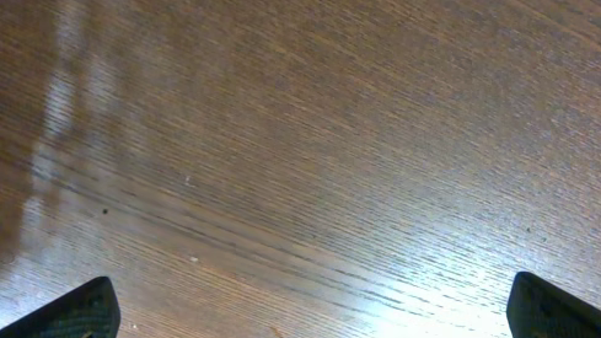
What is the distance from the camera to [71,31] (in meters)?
0.18

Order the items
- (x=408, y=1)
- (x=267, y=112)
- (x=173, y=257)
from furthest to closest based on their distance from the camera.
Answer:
(x=173, y=257) → (x=267, y=112) → (x=408, y=1)

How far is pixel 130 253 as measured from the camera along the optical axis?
0.723 feet

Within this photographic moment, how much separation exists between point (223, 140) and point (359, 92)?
68mm

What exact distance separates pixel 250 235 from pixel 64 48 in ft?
0.40

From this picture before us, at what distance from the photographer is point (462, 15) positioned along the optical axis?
161 millimetres

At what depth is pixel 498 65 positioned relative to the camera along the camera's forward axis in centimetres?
16.7

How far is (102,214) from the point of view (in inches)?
8.37

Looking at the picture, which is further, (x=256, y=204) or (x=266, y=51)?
(x=256, y=204)

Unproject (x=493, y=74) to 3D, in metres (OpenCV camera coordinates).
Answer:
(0.084, -0.041, 0.169)

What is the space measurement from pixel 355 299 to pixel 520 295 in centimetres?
13.8

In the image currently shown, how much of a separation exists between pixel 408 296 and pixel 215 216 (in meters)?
0.11

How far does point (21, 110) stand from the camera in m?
0.19

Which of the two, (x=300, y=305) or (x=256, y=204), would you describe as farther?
(x=300, y=305)

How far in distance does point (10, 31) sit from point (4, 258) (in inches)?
4.99

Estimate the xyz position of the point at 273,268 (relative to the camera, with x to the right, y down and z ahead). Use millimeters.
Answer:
(-14, 53, 216)

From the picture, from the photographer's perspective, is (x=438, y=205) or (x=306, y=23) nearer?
(x=306, y=23)

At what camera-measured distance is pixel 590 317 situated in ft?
0.23

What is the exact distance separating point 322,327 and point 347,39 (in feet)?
0.52

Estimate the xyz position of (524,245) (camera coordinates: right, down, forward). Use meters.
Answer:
(0.114, 0.039, 0.198)

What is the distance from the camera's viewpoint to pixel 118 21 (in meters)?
0.17

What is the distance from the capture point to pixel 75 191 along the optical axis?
0.684ft

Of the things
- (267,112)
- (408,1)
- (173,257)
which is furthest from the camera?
(173,257)
